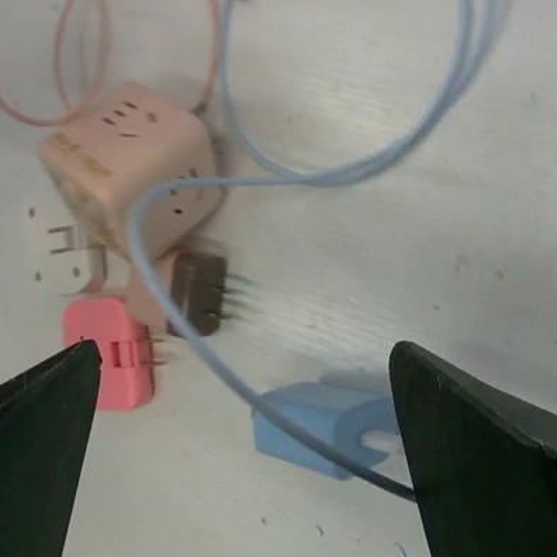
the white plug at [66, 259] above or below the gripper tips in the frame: above
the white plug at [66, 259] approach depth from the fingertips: 5 in
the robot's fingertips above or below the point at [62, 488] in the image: above
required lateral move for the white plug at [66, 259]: left
